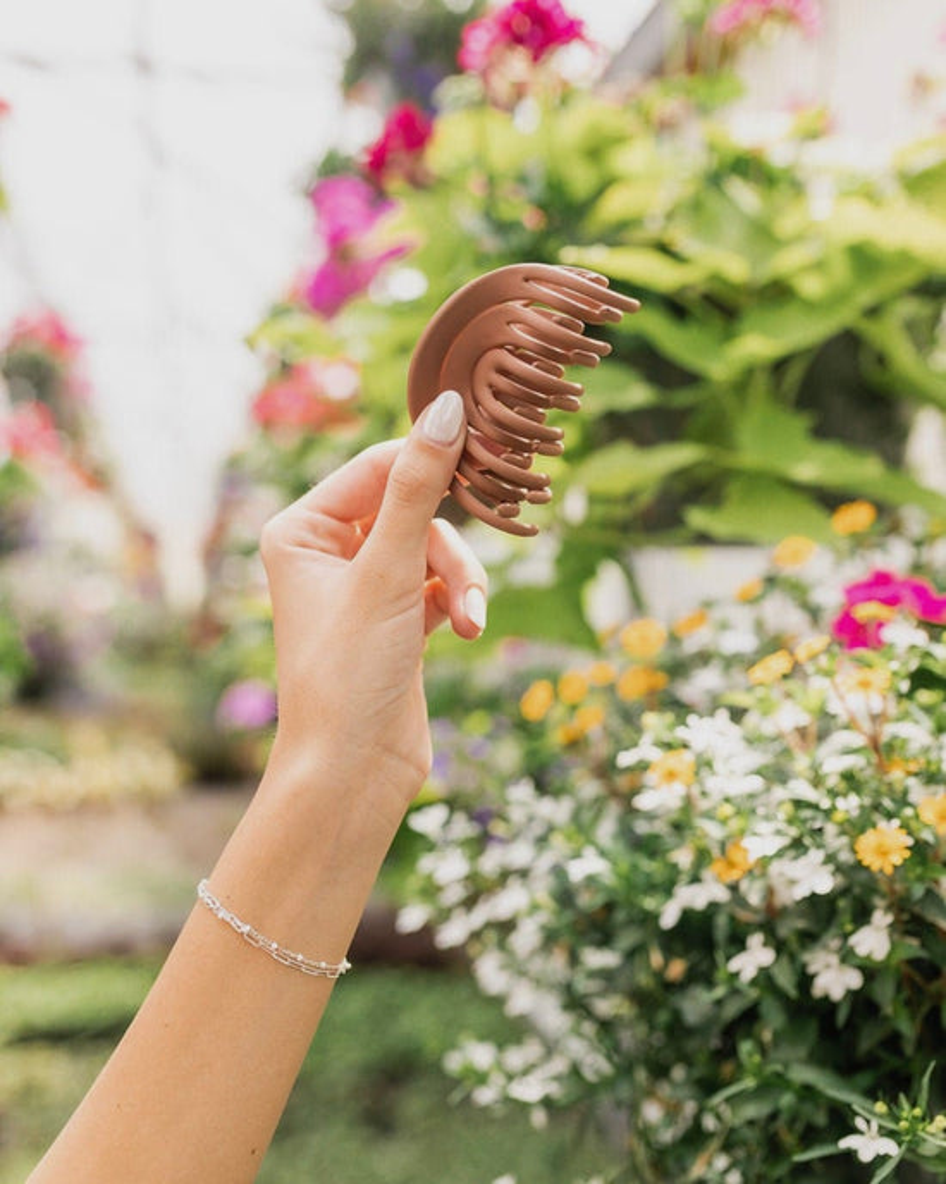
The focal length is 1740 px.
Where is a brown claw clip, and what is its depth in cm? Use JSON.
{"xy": [511, 374], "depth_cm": 59.5}
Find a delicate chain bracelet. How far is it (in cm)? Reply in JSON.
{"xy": [269, 943], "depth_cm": 59.0}
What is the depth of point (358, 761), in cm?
60.1
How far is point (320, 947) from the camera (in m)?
0.60
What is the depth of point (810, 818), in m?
0.66
